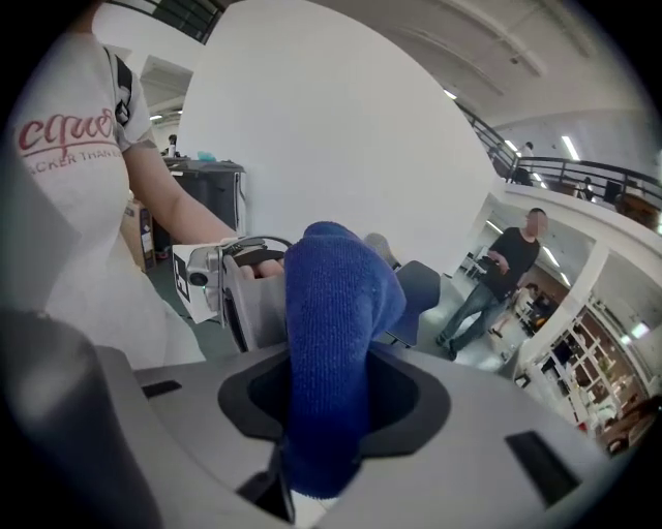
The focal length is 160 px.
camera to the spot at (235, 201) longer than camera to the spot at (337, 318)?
yep
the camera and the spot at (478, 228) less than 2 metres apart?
nope
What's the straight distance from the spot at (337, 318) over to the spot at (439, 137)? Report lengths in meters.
1.90
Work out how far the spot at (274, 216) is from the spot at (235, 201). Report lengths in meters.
0.45
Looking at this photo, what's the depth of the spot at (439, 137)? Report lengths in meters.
1.08
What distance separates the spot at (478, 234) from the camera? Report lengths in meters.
3.86
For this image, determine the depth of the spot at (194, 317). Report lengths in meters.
0.14
